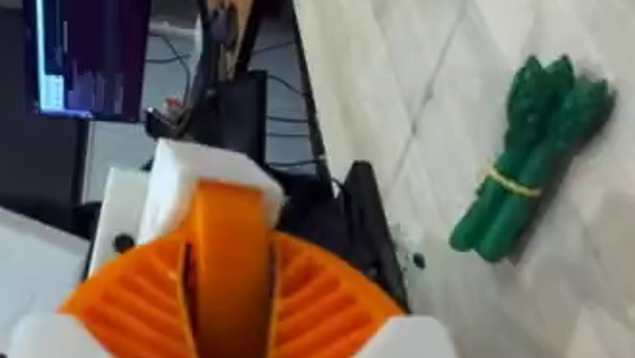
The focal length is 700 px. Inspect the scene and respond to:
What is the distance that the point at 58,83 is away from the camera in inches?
89.59

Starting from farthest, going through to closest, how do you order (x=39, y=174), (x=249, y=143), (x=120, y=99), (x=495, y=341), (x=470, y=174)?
(x=39, y=174) → (x=120, y=99) → (x=249, y=143) → (x=470, y=174) → (x=495, y=341)

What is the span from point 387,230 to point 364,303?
31.7cm

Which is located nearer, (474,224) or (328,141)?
(474,224)

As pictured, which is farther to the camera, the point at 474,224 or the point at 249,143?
the point at 249,143

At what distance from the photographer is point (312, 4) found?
0.713 m

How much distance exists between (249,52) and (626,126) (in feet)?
4.565

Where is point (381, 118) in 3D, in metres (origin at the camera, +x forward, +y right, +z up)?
(0.515, 0.044, 0.043)

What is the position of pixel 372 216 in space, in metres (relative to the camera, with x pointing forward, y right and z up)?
(0.492, 0.036, -0.026)

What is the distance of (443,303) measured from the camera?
0.403 m

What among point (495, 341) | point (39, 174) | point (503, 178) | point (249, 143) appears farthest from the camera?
point (39, 174)

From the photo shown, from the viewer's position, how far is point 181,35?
2.402m

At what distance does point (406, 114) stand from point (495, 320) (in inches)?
6.59

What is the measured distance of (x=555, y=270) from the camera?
318 millimetres

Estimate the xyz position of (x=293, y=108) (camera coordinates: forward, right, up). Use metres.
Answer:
(2.502, -0.090, 0.247)

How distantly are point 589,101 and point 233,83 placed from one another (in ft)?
2.499

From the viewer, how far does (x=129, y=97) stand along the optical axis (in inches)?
92.85

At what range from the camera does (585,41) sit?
31.7 cm

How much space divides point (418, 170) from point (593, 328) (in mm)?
179

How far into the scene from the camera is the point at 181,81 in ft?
8.544

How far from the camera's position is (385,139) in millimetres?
503

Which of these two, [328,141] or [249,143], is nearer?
[328,141]

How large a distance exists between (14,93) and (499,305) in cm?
330.3
